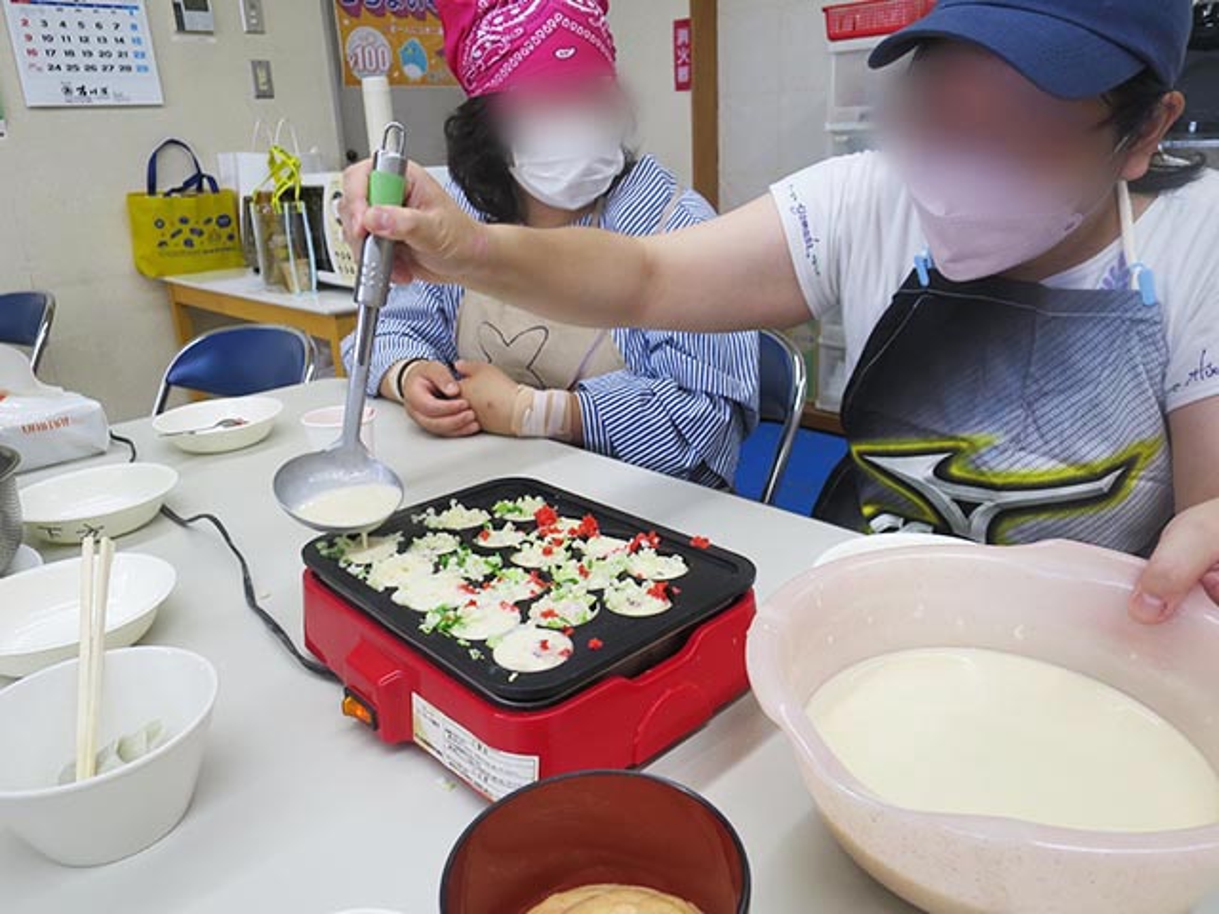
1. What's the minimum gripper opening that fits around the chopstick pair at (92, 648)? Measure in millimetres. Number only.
15
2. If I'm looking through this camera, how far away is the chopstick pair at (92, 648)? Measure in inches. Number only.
27.3
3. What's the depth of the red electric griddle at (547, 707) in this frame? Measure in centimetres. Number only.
65.5
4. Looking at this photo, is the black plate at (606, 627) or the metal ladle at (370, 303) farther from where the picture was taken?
metal ladle
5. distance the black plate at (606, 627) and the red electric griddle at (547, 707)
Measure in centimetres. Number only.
8.1
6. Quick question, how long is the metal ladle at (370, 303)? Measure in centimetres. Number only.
32.2
